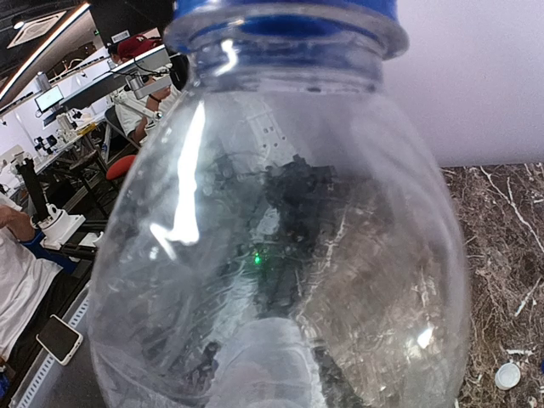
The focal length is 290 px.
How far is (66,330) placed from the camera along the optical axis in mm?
491

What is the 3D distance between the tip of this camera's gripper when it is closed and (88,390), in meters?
0.498

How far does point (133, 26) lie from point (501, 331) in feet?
3.303

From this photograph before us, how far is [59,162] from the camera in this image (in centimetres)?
261.4

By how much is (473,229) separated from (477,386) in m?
0.266

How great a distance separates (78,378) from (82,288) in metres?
0.263

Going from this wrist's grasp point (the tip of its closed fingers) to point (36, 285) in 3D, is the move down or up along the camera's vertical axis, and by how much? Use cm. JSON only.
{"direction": "down", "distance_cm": 20.1}

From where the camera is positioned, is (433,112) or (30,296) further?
(30,296)

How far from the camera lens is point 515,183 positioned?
0.440 meters

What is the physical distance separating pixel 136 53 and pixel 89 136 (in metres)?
2.477

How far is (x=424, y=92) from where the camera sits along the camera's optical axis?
0.505 metres

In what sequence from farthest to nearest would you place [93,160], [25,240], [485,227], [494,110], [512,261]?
[93,160] → [25,240] → [494,110] → [485,227] → [512,261]

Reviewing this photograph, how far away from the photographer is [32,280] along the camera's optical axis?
2.304 feet

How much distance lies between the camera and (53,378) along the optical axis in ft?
1.330

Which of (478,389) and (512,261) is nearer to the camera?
(478,389)

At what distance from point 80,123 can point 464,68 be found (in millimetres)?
3277

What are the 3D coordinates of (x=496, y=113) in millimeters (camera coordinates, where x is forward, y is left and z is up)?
(465, -498, 195)

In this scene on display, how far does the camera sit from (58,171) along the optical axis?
2736 mm

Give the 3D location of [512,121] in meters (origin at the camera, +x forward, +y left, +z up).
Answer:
(0.459, -0.541, 0.181)

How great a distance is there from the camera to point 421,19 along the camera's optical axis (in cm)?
42.0

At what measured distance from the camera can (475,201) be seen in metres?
0.450

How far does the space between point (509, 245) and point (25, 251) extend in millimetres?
1280

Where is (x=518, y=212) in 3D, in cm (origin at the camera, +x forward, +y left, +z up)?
(38.8, -46.1, -1.5)

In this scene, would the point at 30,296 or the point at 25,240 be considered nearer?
the point at 30,296

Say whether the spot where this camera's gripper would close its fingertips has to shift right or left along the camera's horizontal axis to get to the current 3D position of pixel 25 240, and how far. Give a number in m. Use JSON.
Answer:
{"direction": "left", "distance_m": 0.819}

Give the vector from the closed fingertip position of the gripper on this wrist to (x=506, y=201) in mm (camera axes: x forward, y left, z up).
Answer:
(325, -456, 59)

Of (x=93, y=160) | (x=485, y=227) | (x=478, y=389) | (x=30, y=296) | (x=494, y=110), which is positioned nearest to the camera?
(x=478, y=389)
